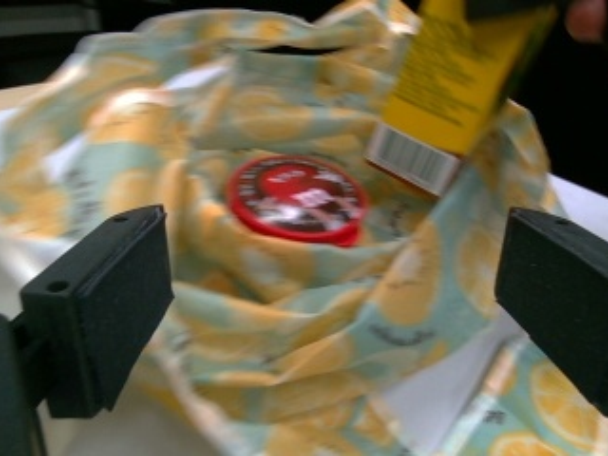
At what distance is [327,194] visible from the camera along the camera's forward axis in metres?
0.188

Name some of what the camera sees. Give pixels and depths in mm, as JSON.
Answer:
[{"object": "carton", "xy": [464, 76], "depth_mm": 172}, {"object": "bag", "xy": [285, 314], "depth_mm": 155}, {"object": "red lid", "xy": [297, 200], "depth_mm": 181}]

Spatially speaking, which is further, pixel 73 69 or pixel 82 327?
pixel 73 69

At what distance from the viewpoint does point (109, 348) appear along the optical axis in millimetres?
69

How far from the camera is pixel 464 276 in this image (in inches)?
7.23

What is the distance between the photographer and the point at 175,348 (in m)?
0.140

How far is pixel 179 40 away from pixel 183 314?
13.5 cm

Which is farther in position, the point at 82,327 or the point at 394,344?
the point at 394,344

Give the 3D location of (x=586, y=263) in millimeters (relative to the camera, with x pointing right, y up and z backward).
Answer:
(52, -6, -74)

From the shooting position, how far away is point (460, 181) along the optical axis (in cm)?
19.0

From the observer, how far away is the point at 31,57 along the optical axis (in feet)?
3.213

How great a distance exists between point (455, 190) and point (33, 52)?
1160 mm

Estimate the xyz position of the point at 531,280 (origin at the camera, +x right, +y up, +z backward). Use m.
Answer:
(0.050, -0.011, -0.089)

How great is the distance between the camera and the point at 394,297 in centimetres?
15.8

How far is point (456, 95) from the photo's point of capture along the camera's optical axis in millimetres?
176

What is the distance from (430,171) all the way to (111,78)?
153 millimetres

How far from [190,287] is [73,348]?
0.348 ft

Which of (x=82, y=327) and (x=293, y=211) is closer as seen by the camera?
(x=82, y=327)
